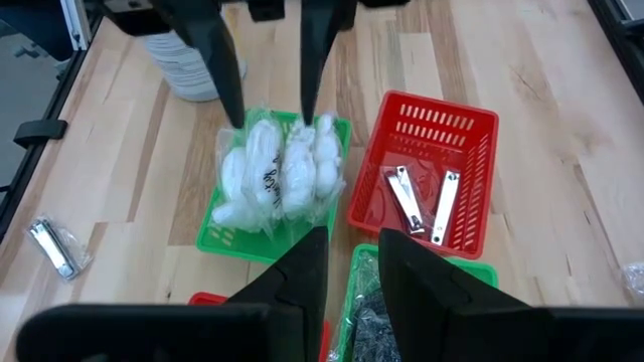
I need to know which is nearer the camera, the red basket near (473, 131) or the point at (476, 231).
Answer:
The point at (476, 231).
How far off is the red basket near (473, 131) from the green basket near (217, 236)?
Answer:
27.7 cm.
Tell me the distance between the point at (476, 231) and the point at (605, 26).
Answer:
38.5 cm.
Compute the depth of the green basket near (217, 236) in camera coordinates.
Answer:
30.1 cm.
